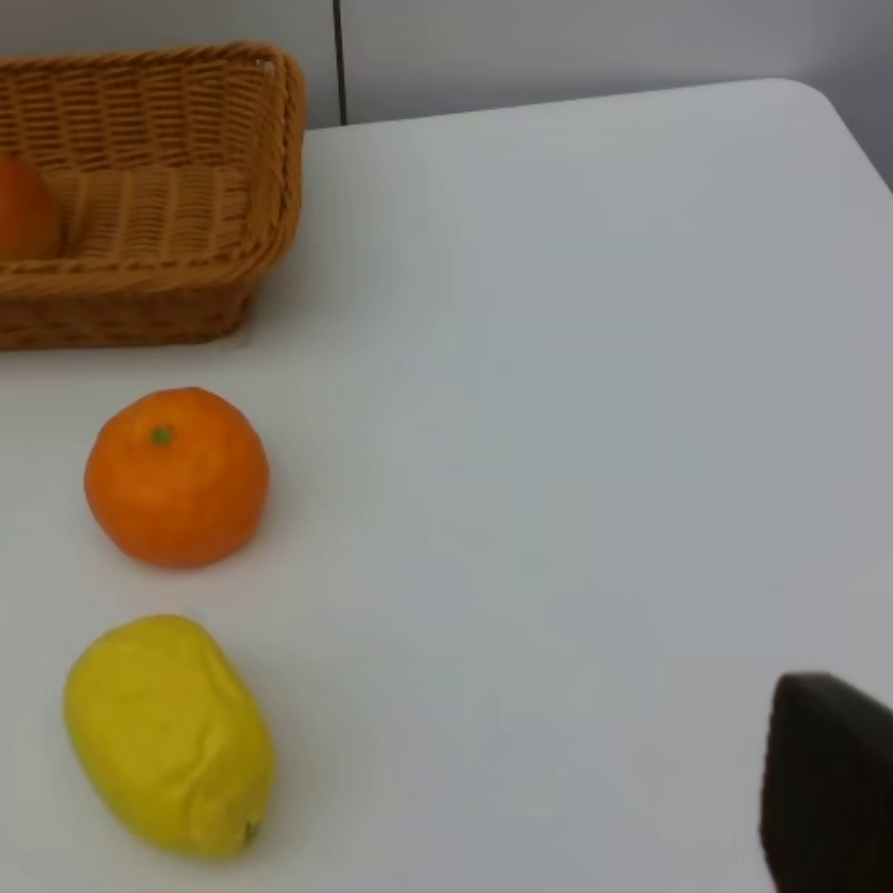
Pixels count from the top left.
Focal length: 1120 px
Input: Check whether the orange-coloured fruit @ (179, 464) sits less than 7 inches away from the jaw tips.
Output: no
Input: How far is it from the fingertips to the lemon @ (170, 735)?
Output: My estimate: 0.24 meters.
